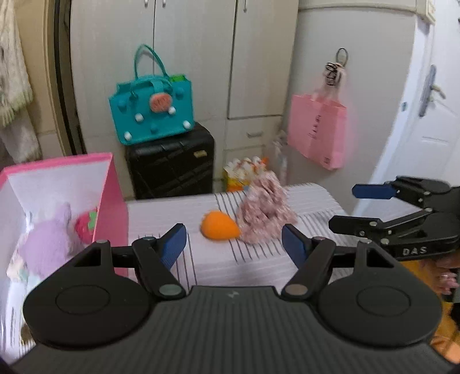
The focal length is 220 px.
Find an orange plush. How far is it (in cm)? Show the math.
Pixel: (219, 229)
Edge pixels: (199, 228), (236, 222)
Size in the image = sqrt((236 - 199)^2 + (228 - 222)^2) = 37 px
Physical size: about 4.9 cm
Distance = focal length * physical size / size in the image = 220 * 4.9 / 37 = 29.1 cm
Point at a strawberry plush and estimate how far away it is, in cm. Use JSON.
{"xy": [86, 227], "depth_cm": 22.5}
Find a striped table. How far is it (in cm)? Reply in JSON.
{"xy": [259, 273], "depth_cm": 25.0}
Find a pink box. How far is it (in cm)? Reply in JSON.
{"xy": [111, 201], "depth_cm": 20.9}
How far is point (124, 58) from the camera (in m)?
0.676
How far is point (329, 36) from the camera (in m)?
0.735
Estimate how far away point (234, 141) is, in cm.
114.8
